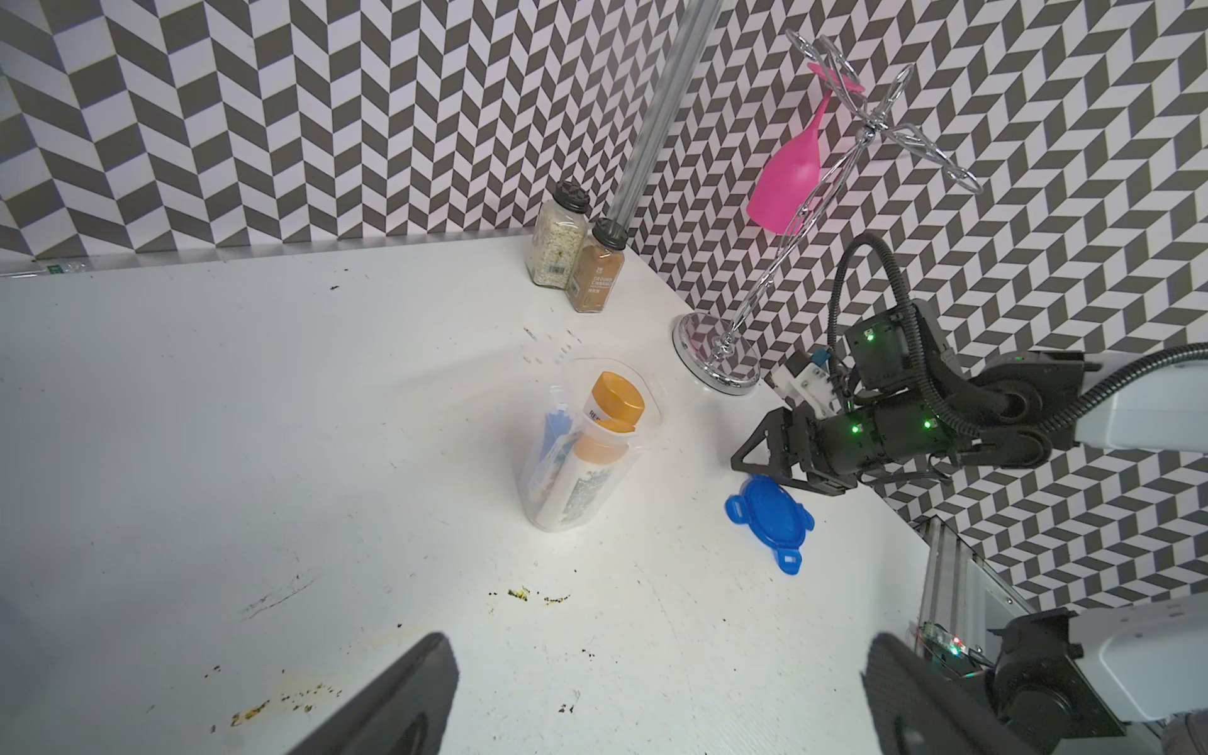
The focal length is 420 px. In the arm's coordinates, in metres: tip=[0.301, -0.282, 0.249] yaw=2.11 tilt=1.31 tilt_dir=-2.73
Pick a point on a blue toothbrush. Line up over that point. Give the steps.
Blue toothbrush: pixel (555, 428)
Where the gripper would land: below the picture
Offset right in the picture ≈ -0.006 m
Offset up in the picture ≈ 0.170 m
Picture right, in the arm's axes = (cos(yaw), sin(yaw)) = (cos(2.11), sin(2.11)) = (-0.513, 0.858)
Picture up, in the arm's axes = (-sin(yaw), cos(yaw)) = (-0.858, -0.513)
Move = offset right × picture right + offset up × picture up = -0.006 × (-0.513, 0.858) + 0.170 × (-0.858, -0.513) = (-0.143, -0.092) m
New position = tip + move = (0.301, -0.282) + (-0.143, -0.092) = (0.158, -0.374) m
Distance to move = √((-0.143)² + (-0.092)²) = 0.170 m
Already lined up (within 0.02 m)? 0.170 ≥ 0.02, so no
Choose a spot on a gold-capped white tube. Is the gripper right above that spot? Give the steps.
Gold-capped white tube: pixel (614, 400)
Where the gripper would land: below the picture
Offset right in the picture ≈ 0.028 m
Offset up in the picture ≈ 0.186 m
Picture right, in the arm's axes = (cos(yaw), sin(yaw)) = (cos(2.11), sin(2.11)) = (-0.513, 0.858)
Picture up, in the arm's axes = (-sin(yaw), cos(yaw)) = (-0.858, -0.513)
Move = offset right × picture right + offset up × picture up = 0.028 × (-0.513, 0.858) + 0.186 × (-0.858, -0.513) = (-0.174, -0.071) m
New position = tip + move = (0.301, -0.282) + (-0.174, -0.071) = (0.127, -0.353) m
Distance to move = √((-0.174)² + (-0.071)²) = 0.188 m
Lined up (within 0.02 m)? 0.188 ≥ 0.02, so no
